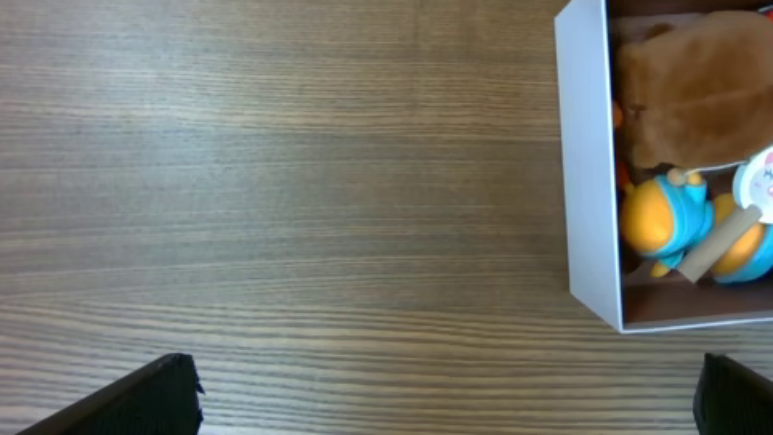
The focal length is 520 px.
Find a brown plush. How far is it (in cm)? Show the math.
Location: (703, 76)
Edge pixels: (695, 22), (717, 165)
Apparent size = √((717 - 695)² + (165 - 22)²) = 145 px
Physical size ≈ 8.1 cm
Depth = focal length · physical size / apparent size = 520 · 8.1 / 145 = 29.0 cm
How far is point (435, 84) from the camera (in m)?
0.353
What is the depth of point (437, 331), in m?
0.361
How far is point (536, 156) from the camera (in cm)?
35.9
